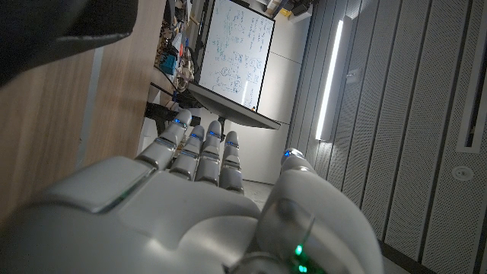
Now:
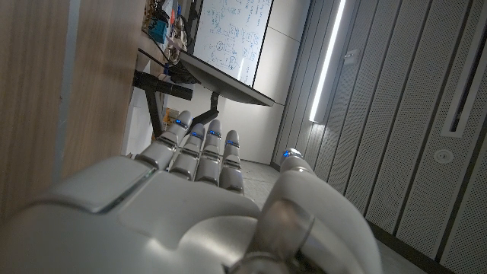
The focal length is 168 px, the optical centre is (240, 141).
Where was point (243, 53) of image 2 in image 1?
[246, 77]
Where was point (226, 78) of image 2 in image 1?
[231, 104]
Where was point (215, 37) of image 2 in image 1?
[220, 64]
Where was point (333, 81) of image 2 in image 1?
[337, 100]
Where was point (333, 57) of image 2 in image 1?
[335, 77]
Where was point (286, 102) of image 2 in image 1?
[291, 122]
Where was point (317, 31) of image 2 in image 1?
[317, 53]
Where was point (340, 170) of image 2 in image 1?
[352, 190]
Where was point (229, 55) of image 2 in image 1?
[233, 80]
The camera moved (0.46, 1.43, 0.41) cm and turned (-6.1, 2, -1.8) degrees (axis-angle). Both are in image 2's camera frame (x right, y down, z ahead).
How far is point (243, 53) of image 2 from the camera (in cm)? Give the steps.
In image 1: (246, 77)
Lens distortion: small, but non-square pixels can throw off triangulation
Estimated depth ≈ 202.4 cm
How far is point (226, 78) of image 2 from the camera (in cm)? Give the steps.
In image 1: (231, 104)
Lens distortion: small
Without the rotation = (231, 104) rotated by (6.1, -2, 1.8) degrees = (226, 84)
Shift in y = 84 − 78 = 6 px, too small to triangulate
Estimated depth ≈ 59.4 cm
